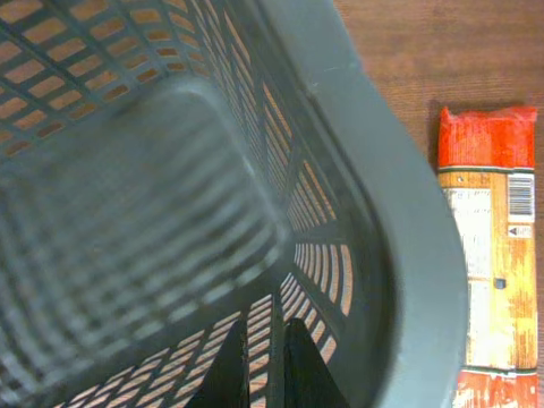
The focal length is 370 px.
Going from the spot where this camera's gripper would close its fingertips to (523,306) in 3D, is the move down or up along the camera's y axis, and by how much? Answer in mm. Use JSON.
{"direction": "down", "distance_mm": 57}

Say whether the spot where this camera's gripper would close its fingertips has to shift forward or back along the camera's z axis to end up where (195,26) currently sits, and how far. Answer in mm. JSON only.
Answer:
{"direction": "forward", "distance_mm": 171}

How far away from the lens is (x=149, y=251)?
14.04 inches

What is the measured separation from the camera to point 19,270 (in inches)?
14.33

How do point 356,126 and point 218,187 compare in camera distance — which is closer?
point 356,126

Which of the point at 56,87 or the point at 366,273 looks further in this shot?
the point at 56,87

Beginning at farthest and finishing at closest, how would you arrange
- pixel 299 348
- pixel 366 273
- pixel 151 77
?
pixel 151 77, pixel 366 273, pixel 299 348

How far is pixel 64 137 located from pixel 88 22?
14.2 centimetres

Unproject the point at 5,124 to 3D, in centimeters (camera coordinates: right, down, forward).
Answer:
(-23.1, -6.9, 31.7)

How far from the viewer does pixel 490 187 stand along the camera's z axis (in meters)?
0.33

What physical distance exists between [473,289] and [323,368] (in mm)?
322

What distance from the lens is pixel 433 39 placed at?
381 mm

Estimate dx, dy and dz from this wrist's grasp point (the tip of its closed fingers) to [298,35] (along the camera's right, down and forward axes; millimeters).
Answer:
(7, -80, 4)

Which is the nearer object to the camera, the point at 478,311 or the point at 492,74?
the point at 478,311

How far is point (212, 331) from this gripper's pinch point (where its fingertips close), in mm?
257

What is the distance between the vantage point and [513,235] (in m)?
0.33

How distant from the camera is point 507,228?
0.33 m

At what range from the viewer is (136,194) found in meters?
0.36

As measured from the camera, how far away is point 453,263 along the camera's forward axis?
3.60 inches

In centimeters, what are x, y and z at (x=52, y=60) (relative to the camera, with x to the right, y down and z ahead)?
(-16.9, -11.0, 28.1)

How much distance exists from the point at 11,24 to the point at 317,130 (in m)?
0.25

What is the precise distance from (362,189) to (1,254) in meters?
0.40

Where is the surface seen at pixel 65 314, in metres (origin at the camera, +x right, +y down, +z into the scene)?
(-0.202, 0.108, 0.357)

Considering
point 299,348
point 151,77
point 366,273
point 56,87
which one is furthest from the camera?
point 151,77

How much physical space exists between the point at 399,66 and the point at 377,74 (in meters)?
0.02

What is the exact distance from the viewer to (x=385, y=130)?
9.5cm

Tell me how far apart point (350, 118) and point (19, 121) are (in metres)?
0.34
